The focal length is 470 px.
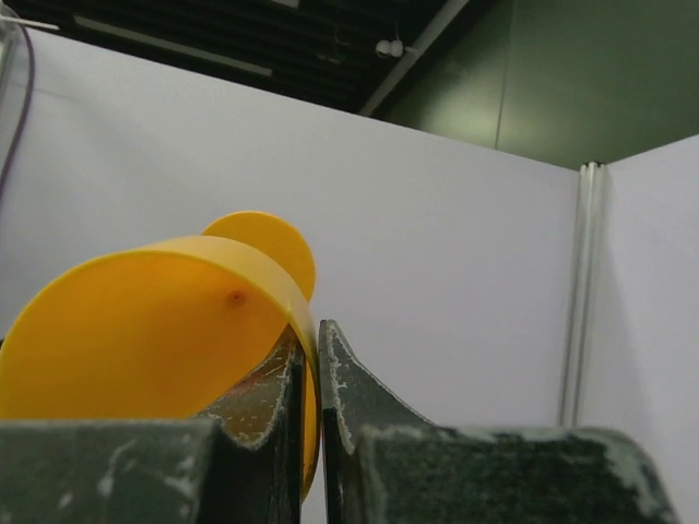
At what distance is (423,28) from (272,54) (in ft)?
2.94

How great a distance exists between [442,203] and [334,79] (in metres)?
2.27

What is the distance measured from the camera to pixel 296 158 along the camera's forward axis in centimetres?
77.9

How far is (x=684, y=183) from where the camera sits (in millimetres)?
737

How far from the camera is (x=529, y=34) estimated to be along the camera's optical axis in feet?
5.21

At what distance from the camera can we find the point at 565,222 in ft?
2.96

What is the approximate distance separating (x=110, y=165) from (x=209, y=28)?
2.20 metres

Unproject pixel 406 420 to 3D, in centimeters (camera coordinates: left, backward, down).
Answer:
(-0.9, -7.3, 2.5)

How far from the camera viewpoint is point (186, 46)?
2.66m

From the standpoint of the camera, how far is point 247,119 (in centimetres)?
76.3

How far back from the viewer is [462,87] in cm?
196.1

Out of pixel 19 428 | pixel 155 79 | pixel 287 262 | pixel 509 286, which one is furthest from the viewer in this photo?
pixel 509 286

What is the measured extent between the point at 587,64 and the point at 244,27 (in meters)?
1.87

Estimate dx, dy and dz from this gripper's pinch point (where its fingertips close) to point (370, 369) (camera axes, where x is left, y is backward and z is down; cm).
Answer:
(-4.5, -63.2, 15.6)

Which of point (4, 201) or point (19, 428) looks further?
point (4, 201)

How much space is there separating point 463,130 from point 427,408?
1.35 metres

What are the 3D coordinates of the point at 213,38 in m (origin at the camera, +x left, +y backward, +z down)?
(0.762, -2.605, -1.250)

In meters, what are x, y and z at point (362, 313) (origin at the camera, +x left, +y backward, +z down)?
(-0.020, -0.785, 0.086)

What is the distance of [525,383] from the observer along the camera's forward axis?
33.54 inches

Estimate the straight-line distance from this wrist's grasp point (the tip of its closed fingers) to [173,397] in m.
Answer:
0.06

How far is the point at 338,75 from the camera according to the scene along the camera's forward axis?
2832 mm

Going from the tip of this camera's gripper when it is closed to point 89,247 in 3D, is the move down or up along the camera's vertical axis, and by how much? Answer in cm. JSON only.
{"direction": "up", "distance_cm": 4.3}

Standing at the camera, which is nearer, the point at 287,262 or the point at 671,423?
the point at 287,262

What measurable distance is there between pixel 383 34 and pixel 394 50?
0.319 ft

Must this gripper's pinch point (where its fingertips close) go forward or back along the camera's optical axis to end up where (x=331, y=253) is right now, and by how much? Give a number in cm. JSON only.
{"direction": "forward", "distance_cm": 63.2}

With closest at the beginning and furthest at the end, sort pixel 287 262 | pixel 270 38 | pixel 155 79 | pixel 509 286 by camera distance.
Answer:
pixel 287 262, pixel 155 79, pixel 509 286, pixel 270 38
